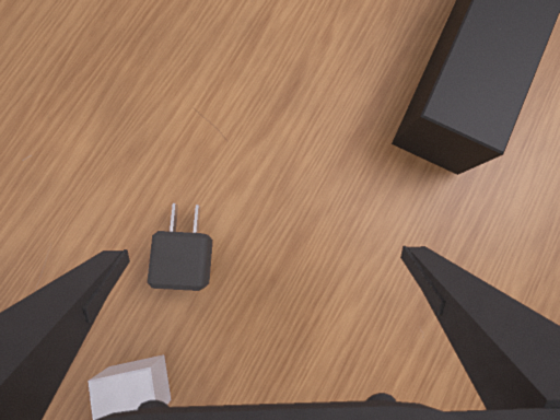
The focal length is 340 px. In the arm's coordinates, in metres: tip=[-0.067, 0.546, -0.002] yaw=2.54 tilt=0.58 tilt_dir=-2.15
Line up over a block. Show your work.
Block: pixel (128, 386)
Going straight down, the gripper lands at: (269, 254)
Offset right in the image ≈ -0.068 m
Offset up in the image ≈ -0.063 m
Image right, in the arm's axes = (cos(yaw), sin(yaw)) = (cos(2.54), sin(2.54)) = (-0.824, 0.566)
Image up, in the arm's axes = (-sin(yaw), cos(yaw)) = (-0.566, -0.824)
Move = offset right * image right + offset up * image up = -0.068 * (-0.824, 0.566) + (-0.063) * (-0.566, -0.824) = (0.092, 0.013) m
Goal = tip + move = (-0.067, 0.546) + (0.092, 0.013) = (0.025, 0.559) m
Length of the move = sqrt(0.092^2 + 0.013^2) = 0.093 m
Lined up before moving (within 0.02 m)? 0.093 >= 0.02, so no
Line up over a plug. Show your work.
Plug: pixel (181, 257)
Going straight down, the gripper lands at: (269, 254)
Offset right in the image ≈ -0.045 m
Offset up in the image ≈ -0.001 m
Image right, in the arm's axes = (cos(yaw), sin(yaw)) = (cos(2.54), sin(2.54)) = (-0.824, 0.566)
Image up, in the arm's axes = (-sin(yaw), cos(yaw)) = (-0.566, -0.824)
Move = offset right * image right + offset up * image up = -0.045 * (-0.824, 0.566) + (-0.001) * (-0.566, -0.824) = (0.038, -0.025) m
Goal = tip + move = (-0.067, 0.546) + (0.038, -0.025) = (-0.029, 0.521) m
Length of the move = sqrt(0.038^2 + (-0.025)^2) = 0.045 m
Lined up before moving (within 0.02 m)? 0.045 >= 0.02, so no
